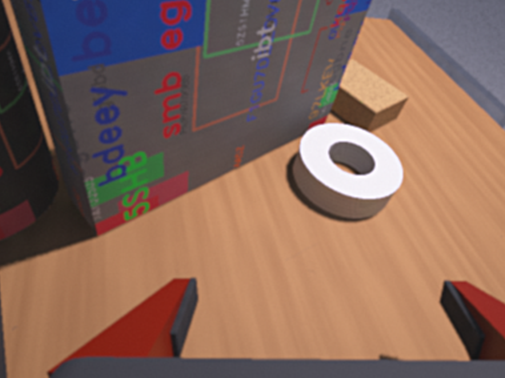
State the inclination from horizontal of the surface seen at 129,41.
90 deg
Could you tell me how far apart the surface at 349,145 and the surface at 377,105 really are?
2.0 inches
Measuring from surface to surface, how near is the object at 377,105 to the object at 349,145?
0.9 inches
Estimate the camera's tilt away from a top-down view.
43 deg
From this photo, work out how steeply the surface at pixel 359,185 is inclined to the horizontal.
0 deg
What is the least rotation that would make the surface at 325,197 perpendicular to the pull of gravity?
90 deg
